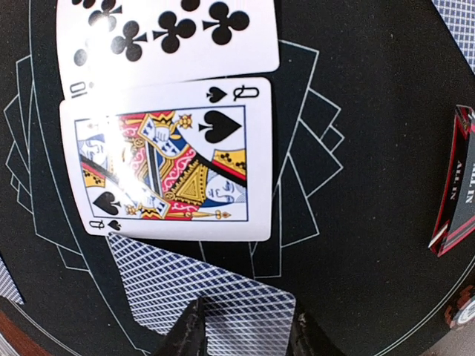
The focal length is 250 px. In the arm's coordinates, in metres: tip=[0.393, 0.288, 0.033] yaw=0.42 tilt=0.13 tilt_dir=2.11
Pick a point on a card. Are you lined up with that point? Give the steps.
Card: pixel (168, 162)
Going straight down, the gripper lands at: (245, 310)
Gap right in the image ≈ -0.026 m
Gap up in the image ≈ 0.059 m
Image right, in the arm's axes = (cos(yaw), sin(yaw)) = (cos(0.42), sin(0.42)) = (0.913, 0.408)
Image up, in the arm's axes = (-sin(yaw), cos(yaw)) = (-0.408, 0.913)
Move = gap right * image right + gap up * image up = -0.026 * (0.913, 0.408) + 0.059 * (-0.408, 0.913) = (-0.048, 0.043) m
Goal = tip + move = (0.393, 0.288) + (-0.048, 0.043) = (0.345, 0.331) m
Distance to move = sqrt((-0.048)^2 + 0.043^2) = 0.064 m
Lined up (within 0.02 m)? 0.064 >= 0.02, so no
